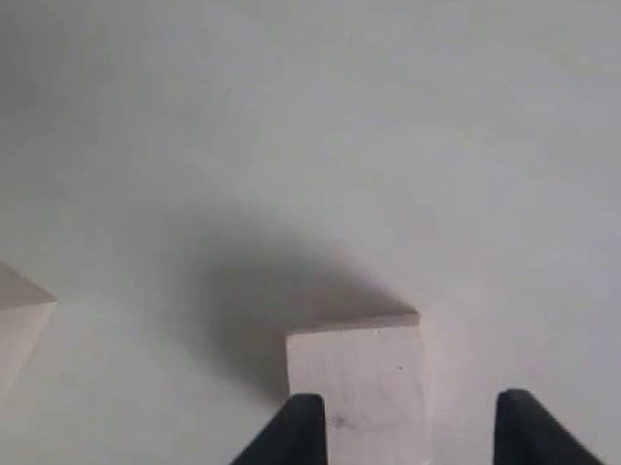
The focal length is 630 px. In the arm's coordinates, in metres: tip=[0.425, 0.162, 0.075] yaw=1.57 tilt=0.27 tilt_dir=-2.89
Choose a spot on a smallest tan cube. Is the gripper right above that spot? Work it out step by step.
Smallest tan cube: at (363, 365)
Going straight down, the gripper lands at: (418, 367)
Offset right in the picture ~ -0.015 m
Offset up in the picture ~ 0.000 m
Picture right, in the arm's axes = (cos(yaw), sin(yaw)) = (cos(1.57), sin(1.57)) = (0.001, 1.000)
Picture up, in the arm's axes = (-sin(yaw), cos(yaw)) = (-1.000, 0.001)
Move = offset right * picture right + offset up * picture up = -0.015 * (0.001, 1.000) + 0.000 * (-1.000, 0.001) = (0.000, -0.015) m
Target = tip + move = (0.425, 0.162) + (0.000, -0.015) = (0.425, 0.147) m
Distance to move = sqrt(0.000**2 + (-0.015)**2) = 0.015 m
Lined up (within 0.02 m)? 0.015 < 0.02, so yes
